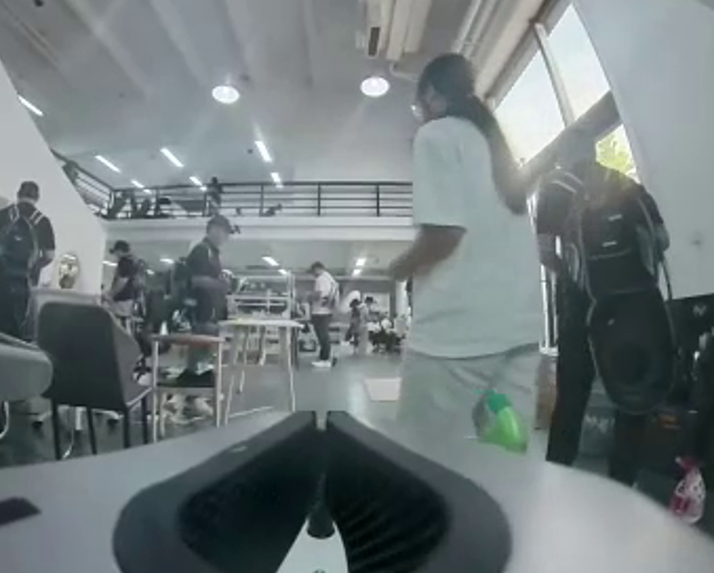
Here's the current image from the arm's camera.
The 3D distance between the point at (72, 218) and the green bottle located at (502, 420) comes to 5.17 m.
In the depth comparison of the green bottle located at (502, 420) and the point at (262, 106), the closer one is the green bottle located at (502, 420).
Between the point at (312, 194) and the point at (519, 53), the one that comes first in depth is the point at (519, 53).
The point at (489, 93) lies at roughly 4.50 m from the camera.
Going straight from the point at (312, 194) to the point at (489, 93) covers 3.85 m.
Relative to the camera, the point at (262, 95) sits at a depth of 5.55 m.
